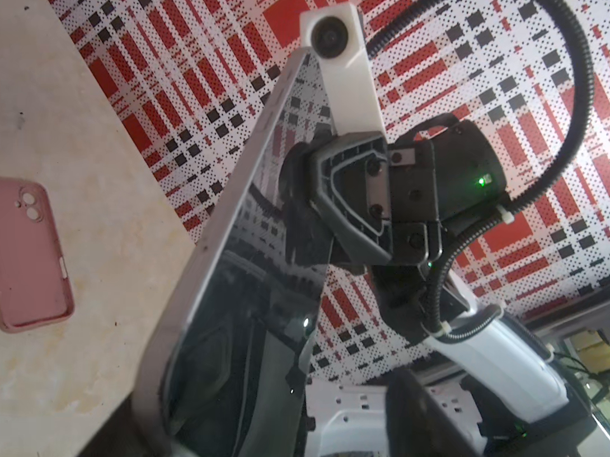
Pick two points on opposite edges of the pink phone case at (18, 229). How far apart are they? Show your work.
Real size ≈ 15.3 cm
Edge pixels: (7, 177), (38, 326)
Apparent size = √((38 − 7)² + (326 − 177)²) = 152 px
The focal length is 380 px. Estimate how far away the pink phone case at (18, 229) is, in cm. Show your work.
Depth = focal length × real size / apparent size = 380 × 15.3 / 152 = 38.2 cm
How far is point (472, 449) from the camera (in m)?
0.068
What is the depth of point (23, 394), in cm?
32.7
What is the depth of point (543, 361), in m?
0.368
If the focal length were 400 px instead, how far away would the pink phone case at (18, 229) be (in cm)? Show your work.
Depth = focal length × real size / apparent size = 400 × 15.3 / 152 = 40.3 cm
